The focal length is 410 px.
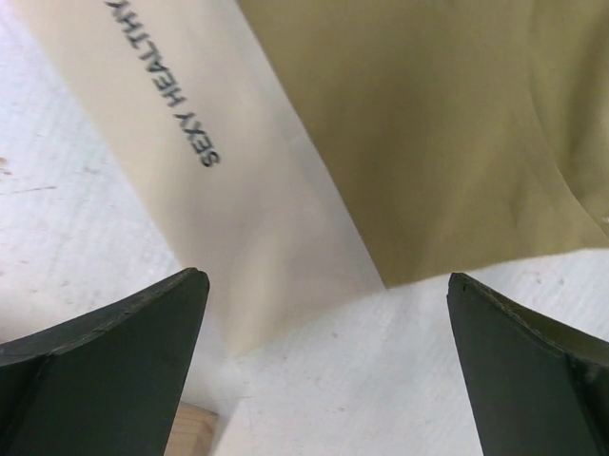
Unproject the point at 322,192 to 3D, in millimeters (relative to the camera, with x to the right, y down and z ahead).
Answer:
(8, -15, 170)

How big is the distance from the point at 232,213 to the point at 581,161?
150 mm

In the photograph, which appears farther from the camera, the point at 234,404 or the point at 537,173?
the point at 234,404

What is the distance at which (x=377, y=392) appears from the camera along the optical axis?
0.19 meters

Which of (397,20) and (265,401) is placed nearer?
(397,20)

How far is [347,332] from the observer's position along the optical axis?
18.6 cm

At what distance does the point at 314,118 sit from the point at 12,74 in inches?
4.38

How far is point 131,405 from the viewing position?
101 mm

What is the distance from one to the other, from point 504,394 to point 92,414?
9.0cm

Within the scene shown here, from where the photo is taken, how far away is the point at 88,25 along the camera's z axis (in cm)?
15.5

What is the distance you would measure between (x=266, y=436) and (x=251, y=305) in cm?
6.9

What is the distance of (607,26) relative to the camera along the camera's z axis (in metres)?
0.15

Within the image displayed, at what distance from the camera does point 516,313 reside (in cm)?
9.6

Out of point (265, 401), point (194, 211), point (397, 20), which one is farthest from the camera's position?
point (265, 401)

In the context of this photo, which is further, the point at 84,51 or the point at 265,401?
the point at 265,401

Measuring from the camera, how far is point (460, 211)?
170 mm

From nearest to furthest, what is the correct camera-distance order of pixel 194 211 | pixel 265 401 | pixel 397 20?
pixel 397 20 < pixel 194 211 < pixel 265 401

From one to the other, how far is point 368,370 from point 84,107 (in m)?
0.16

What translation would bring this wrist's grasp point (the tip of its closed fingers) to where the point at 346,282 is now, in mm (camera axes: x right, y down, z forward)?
(11, 5, 31)

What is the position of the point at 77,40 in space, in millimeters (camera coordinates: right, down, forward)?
(-82, -68, 157)

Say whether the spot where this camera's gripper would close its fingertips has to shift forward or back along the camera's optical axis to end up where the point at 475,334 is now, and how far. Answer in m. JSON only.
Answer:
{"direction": "back", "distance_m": 0.036}

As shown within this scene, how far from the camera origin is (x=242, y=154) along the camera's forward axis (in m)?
0.17

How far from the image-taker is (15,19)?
0.509ft

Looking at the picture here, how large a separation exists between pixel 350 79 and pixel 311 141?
0.03m

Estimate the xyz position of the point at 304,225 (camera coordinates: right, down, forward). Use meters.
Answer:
(0.001, -0.001, 0.173)

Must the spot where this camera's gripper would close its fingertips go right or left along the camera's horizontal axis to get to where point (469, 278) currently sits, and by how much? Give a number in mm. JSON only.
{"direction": "right", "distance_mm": 45}

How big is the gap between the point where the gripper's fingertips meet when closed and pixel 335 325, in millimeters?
44
